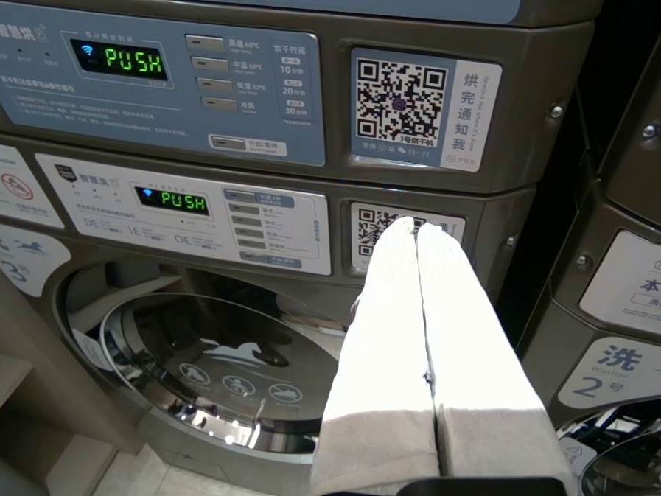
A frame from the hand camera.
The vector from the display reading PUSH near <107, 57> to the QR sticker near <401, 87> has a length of 21 centimetres.
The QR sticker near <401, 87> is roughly 6 centimetres across.
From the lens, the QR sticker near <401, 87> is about 33 centimetres away.
